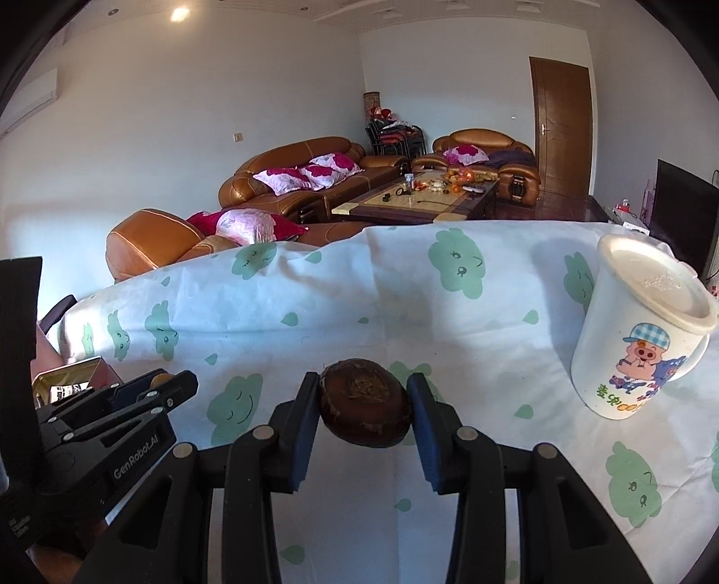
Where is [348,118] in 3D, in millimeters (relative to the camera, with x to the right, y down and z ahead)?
(-213, -2761, 3305)

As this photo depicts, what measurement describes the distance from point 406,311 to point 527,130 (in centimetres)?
420.5

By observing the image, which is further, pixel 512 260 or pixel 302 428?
pixel 512 260

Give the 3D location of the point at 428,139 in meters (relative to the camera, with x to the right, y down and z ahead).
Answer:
(0.985, -2.566, 3.517)

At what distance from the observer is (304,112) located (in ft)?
8.891

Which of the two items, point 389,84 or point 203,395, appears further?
point 389,84

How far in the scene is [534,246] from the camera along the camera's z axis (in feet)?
0.672

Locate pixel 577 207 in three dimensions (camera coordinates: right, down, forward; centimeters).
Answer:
(288.5, -137.2, 268.1)

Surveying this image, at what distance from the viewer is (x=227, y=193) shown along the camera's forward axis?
2.153 m

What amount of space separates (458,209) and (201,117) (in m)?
2.399

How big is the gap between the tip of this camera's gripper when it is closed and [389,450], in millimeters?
49

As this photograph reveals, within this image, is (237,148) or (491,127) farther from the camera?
(491,127)

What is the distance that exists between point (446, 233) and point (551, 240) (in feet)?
0.344

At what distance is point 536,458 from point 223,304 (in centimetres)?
23.8

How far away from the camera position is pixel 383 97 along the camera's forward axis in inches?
133.82

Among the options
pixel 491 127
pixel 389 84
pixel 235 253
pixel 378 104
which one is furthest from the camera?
pixel 378 104

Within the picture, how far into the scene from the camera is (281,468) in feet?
0.213

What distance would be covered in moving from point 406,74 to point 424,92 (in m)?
0.417

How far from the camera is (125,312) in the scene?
23.2cm

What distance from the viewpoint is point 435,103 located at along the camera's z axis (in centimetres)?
312.8

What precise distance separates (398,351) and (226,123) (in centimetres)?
292.9

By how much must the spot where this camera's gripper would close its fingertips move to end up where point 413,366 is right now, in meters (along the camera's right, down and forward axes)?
(0.035, 0.004, 0.063)

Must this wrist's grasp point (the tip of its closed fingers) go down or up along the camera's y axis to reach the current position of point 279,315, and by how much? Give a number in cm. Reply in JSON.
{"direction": "up", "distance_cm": 3.2}

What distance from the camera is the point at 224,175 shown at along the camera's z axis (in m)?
2.222

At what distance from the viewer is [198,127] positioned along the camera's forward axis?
5.876 feet

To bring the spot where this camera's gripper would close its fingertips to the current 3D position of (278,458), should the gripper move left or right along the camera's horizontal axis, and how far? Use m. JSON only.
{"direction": "left", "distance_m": 0.025}

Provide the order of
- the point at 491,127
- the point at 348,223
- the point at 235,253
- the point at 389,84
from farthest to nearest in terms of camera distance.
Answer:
the point at 389,84
the point at 491,127
the point at 348,223
the point at 235,253
